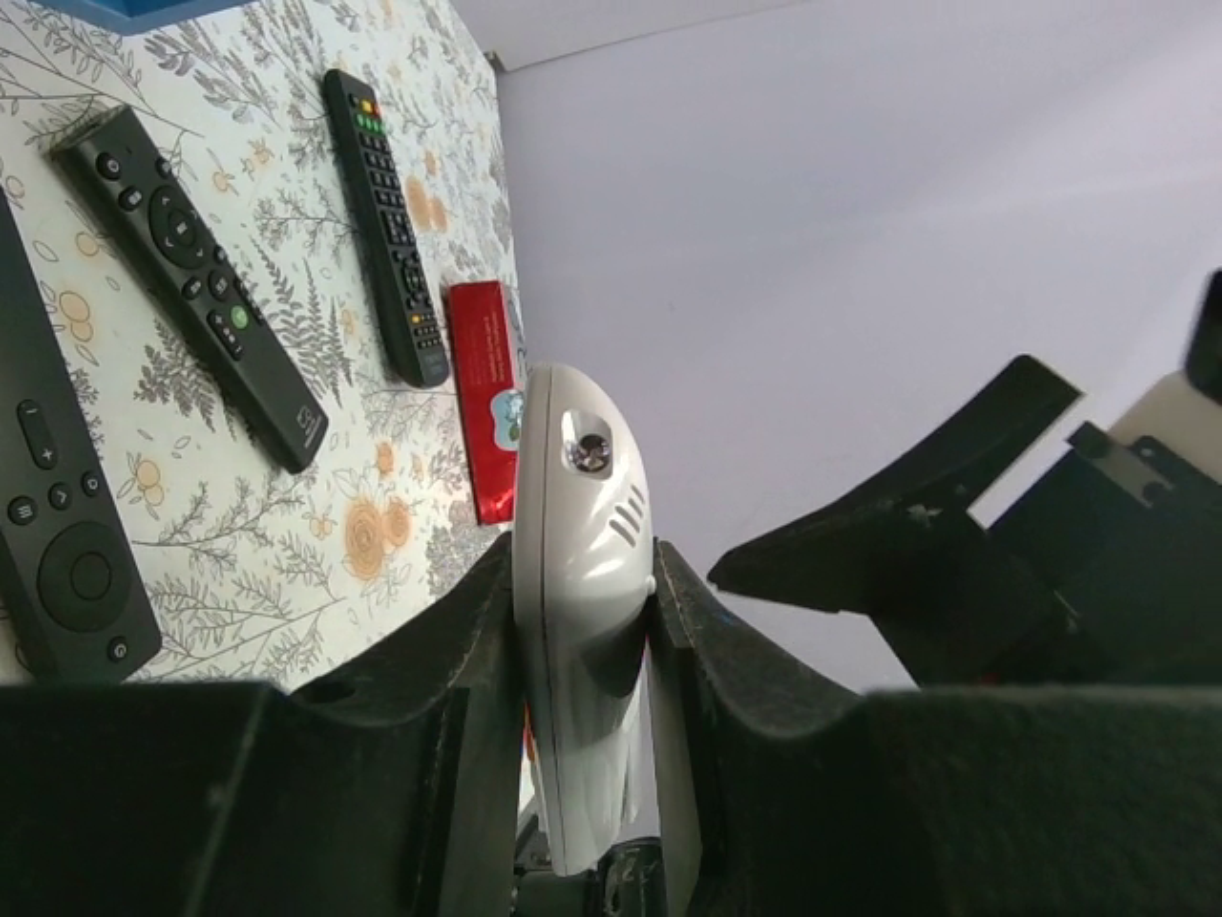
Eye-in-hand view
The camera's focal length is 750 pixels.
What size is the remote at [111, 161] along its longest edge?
Around 14.8 centimetres.
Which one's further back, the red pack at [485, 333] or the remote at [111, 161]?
The red pack.
